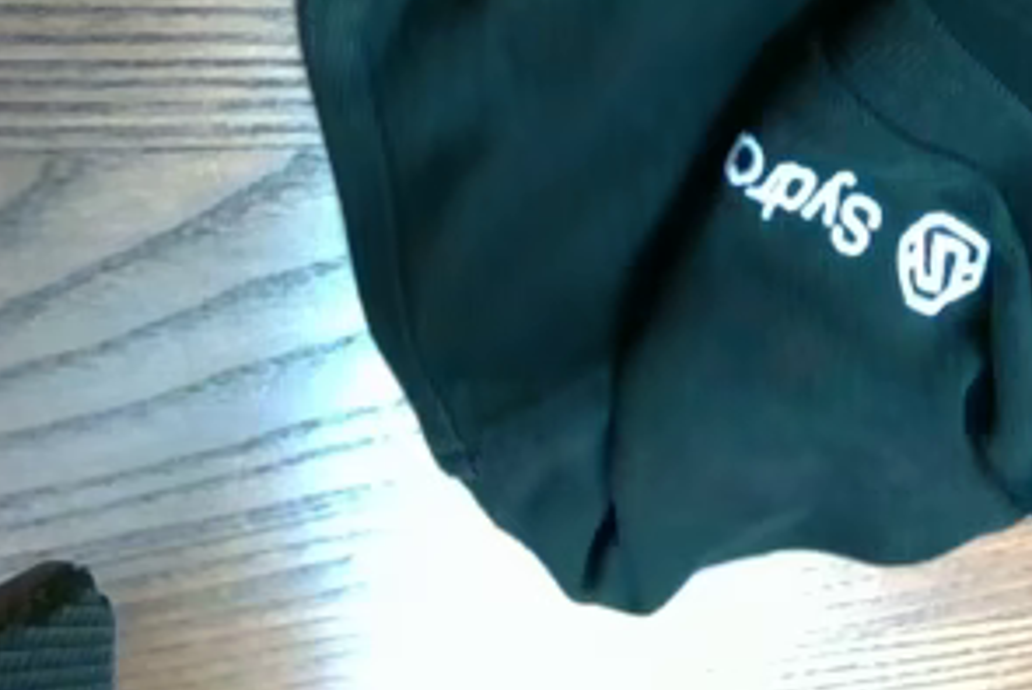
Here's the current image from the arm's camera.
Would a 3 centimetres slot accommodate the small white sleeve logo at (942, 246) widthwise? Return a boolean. True
